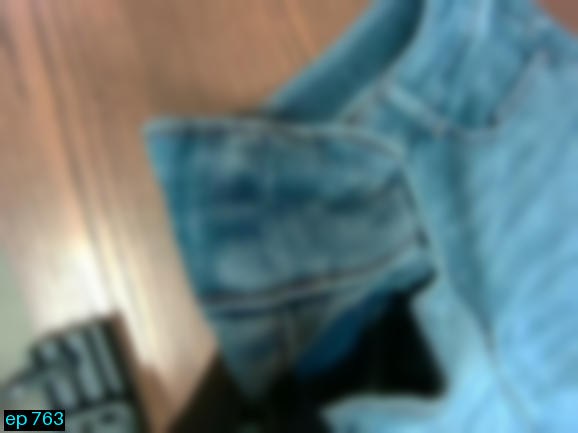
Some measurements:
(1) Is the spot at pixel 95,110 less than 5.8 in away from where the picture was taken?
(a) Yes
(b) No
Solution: b
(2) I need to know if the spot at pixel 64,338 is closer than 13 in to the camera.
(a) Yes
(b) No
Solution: a
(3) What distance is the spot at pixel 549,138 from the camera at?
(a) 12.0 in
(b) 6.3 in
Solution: a
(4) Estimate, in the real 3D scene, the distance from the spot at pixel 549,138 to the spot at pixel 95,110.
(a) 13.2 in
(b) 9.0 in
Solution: a
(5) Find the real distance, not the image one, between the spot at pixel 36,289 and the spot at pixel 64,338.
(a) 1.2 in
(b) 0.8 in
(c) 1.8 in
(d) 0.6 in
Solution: c
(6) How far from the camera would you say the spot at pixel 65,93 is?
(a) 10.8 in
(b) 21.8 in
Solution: a
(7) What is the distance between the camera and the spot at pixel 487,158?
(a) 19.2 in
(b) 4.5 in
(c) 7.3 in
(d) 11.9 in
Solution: d
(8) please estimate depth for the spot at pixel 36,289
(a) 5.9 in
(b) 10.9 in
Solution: b
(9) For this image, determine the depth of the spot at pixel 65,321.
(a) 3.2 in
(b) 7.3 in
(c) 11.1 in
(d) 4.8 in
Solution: c
